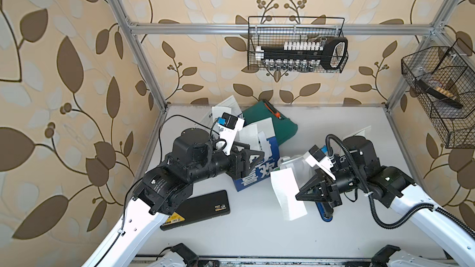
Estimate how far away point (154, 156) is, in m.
1.049
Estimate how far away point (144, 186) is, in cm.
44.4
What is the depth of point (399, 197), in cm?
50.0
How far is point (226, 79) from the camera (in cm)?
114.2
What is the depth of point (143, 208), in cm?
42.7
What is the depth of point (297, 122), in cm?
112.4
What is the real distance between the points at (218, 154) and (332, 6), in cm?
71.5
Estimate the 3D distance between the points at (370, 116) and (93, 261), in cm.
118.2
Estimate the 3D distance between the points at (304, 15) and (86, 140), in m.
0.866
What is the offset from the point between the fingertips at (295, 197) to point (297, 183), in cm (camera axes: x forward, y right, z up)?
-0.8, 0.5, 3.9
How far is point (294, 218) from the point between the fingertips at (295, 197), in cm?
6.2
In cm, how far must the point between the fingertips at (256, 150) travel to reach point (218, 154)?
12.6
